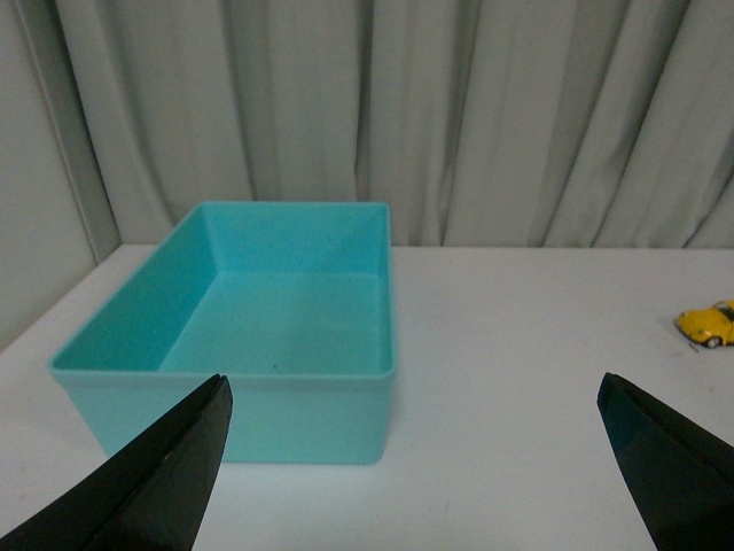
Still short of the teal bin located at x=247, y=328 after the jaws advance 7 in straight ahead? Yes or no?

yes

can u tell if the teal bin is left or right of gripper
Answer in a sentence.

With the gripper as reference, the teal bin sits to the left.

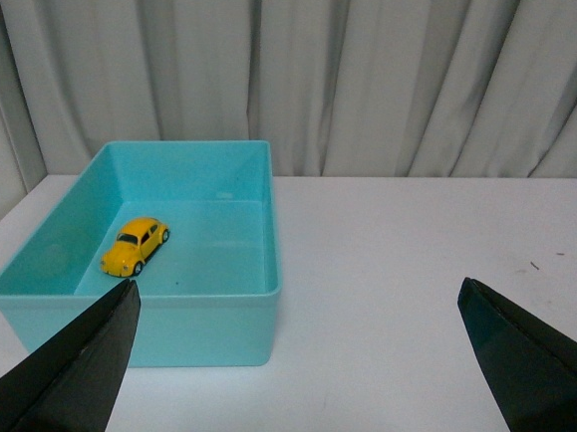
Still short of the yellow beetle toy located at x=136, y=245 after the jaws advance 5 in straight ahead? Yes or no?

yes

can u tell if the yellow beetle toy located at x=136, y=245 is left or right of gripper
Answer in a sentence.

With the gripper as reference, the yellow beetle toy located at x=136, y=245 sits to the left.

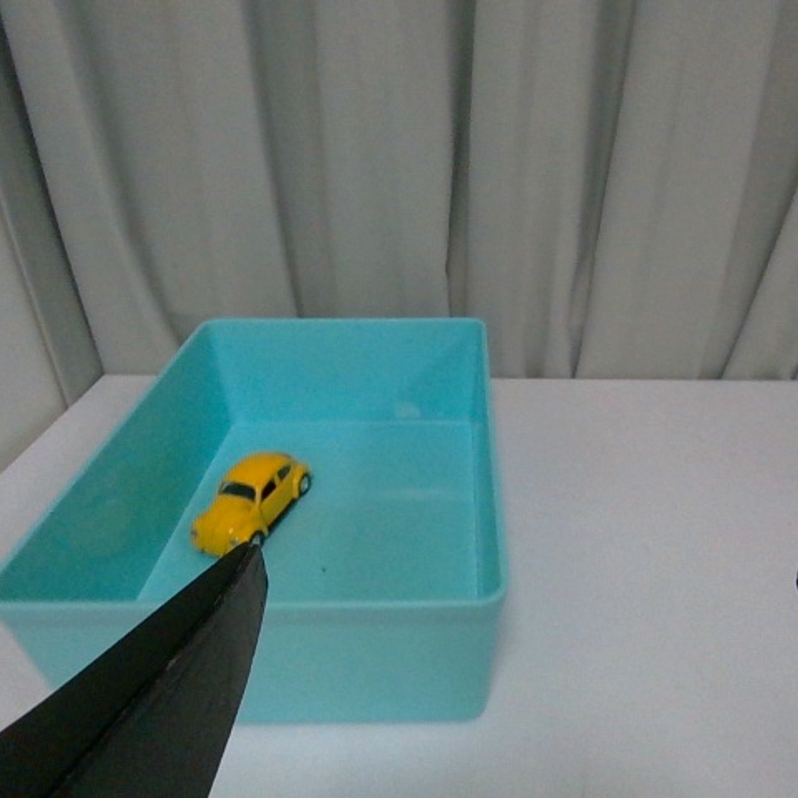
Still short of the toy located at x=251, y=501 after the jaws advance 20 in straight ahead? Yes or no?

no

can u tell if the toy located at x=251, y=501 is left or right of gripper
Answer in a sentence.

With the gripper as reference, the toy located at x=251, y=501 sits to the left.

